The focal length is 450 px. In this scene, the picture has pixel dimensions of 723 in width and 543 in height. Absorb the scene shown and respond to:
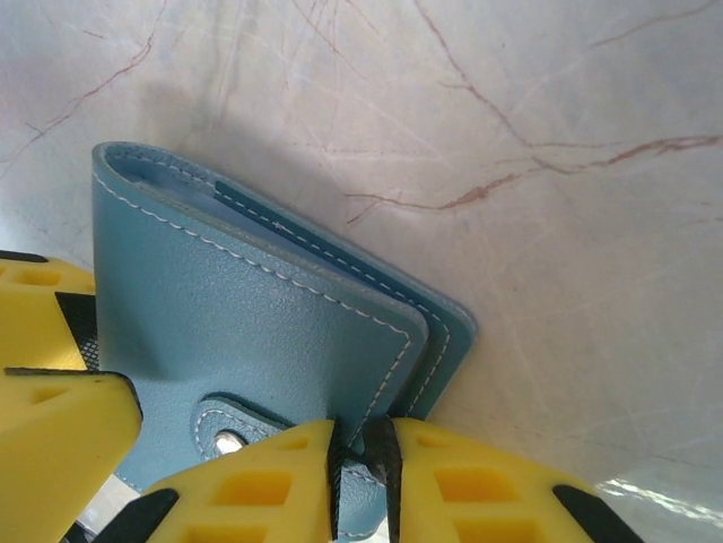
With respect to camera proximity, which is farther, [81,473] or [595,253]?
[81,473]

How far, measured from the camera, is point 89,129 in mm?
113

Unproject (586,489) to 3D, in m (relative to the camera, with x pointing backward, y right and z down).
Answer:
(-0.062, 0.033, 0.031)

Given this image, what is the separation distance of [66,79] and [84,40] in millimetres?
15

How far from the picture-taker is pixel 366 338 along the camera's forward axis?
0.250 feet

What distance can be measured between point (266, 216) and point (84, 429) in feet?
0.175

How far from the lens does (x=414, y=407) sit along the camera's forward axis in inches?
3.39

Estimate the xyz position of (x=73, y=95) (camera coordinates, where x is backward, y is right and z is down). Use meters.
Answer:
(-0.110, -0.071, -0.044)

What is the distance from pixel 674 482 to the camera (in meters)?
0.069

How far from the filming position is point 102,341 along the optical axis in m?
0.105

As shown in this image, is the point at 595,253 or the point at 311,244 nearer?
the point at 595,253

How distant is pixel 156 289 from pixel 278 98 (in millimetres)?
44

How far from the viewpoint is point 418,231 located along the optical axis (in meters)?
0.075

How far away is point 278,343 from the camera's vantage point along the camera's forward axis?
8.3 cm

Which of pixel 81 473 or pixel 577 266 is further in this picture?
pixel 81 473

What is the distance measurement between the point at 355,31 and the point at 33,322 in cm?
10.7

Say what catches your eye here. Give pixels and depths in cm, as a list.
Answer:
- snap strap (232,434): 9.8 cm

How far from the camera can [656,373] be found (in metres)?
0.064
